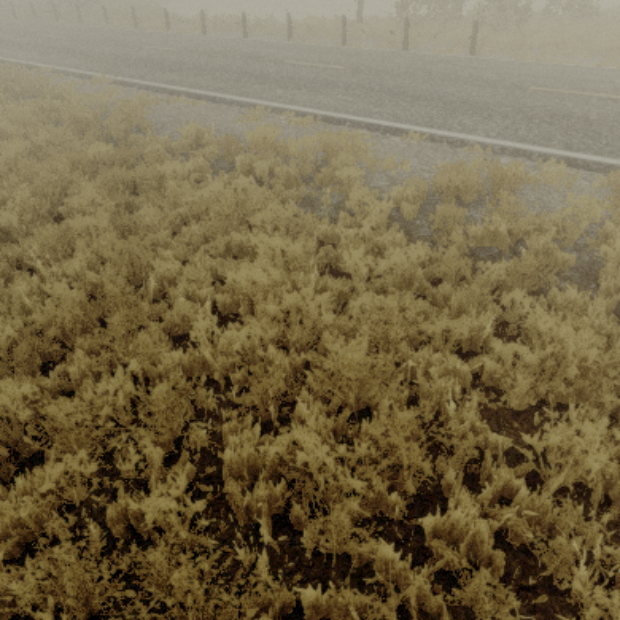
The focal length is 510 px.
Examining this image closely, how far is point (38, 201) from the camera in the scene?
769 cm

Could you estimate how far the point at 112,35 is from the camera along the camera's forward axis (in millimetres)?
21847

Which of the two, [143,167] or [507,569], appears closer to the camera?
[507,569]

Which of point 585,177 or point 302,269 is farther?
point 585,177

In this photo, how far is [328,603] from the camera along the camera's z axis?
3.23m

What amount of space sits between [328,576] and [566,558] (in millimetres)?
1526

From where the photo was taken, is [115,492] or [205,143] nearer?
[115,492]

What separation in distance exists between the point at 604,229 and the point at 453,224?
1.82 metres

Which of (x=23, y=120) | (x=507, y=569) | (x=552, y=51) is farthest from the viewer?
(x=552, y=51)

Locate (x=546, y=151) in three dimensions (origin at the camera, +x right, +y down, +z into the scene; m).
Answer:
(4.07, -2.76, 8.84)

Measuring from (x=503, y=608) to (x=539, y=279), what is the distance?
3908 millimetres

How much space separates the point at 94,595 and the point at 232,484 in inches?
41.6

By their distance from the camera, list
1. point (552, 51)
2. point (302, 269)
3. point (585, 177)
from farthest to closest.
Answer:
point (552, 51), point (585, 177), point (302, 269)

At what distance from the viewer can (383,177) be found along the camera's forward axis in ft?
28.1

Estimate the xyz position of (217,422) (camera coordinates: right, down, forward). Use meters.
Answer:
(-0.85, 1.01, 4.63)

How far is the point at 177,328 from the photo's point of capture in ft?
17.8

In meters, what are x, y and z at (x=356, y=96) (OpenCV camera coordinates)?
(1.10, -5.13, 12.00)

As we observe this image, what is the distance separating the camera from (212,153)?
9474mm

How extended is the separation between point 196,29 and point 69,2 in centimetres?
1724

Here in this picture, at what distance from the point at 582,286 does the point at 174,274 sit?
4788 millimetres

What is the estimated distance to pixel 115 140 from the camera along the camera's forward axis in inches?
425

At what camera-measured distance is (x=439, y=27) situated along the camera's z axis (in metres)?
20.2
